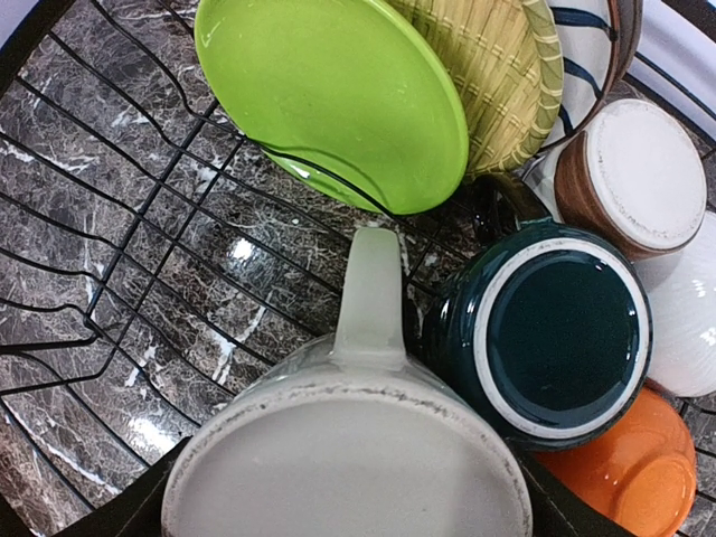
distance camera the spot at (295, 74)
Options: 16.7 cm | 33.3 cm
16.7 cm
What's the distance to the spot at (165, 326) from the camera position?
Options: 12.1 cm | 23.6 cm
23.6 cm
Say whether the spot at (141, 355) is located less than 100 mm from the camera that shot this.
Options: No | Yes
No
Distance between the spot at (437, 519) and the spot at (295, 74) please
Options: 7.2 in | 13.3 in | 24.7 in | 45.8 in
7.2 in
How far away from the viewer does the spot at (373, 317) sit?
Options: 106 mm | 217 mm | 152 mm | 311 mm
106 mm
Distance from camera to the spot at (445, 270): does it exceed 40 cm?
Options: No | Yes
No
